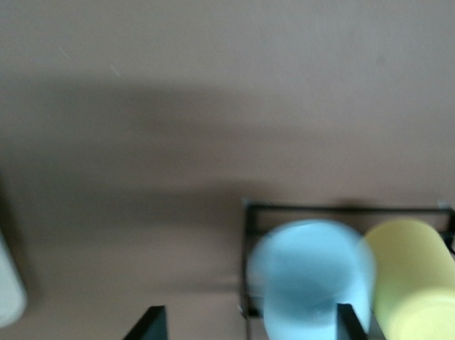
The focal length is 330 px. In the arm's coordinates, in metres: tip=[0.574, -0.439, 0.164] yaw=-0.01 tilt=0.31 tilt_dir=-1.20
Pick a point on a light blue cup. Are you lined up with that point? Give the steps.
Light blue cup: pixel (309, 289)
Where the gripper would land: (242, 192)
Offset right in the picture ≈ 0.035 m
Offset up in the picture ≈ -0.009 m
Picture right, in the arm's axes = (cos(yaw), sin(yaw)) = (cos(-0.01), sin(-0.01)) = (1.000, -0.010)
Picture up, in the arm's axes = (-sin(yaw), cos(yaw)) = (0.010, 1.000)
Move = offset right × picture right + offset up × picture up = 0.035 × (1.000, -0.010) + (-0.009) × (0.010, 1.000) = (0.035, -0.009) m
Target = tip + move = (0.574, -0.439) + (0.035, -0.009) = (0.609, -0.448) m
Length of the move = √(0.035² + (-0.009)²) = 0.036 m
Lined up (within 0.02 m)? 0.036 ≥ 0.02, so no
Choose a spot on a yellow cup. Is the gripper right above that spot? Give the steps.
Yellow cup: pixel (419, 289)
Where the gripper would land: (242, 192)
Offset right in the picture ≈ 0.104 m
Offset up in the picture ≈ -0.014 m
Picture right, in the arm's axes = (cos(yaw), sin(yaw)) = (cos(-0.01), sin(-0.01)) = (1.000, -0.010)
Picture up, in the arm's axes = (-sin(yaw), cos(yaw)) = (0.010, 1.000)
Move = offset right × picture right + offset up × picture up = 0.104 × (1.000, -0.010) + (-0.014) × (0.010, 1.000) = (0.104, -0.015) m
Target = tip + move = (0.574, -0.439) + (0.104, -0.015) = (0.678, -0.454) m
Length of the move = √(0.104² + (-0.015)²) = 0.105 m
Lined up (within 0.02 m)? 0.105 ≥ 0.02, so no
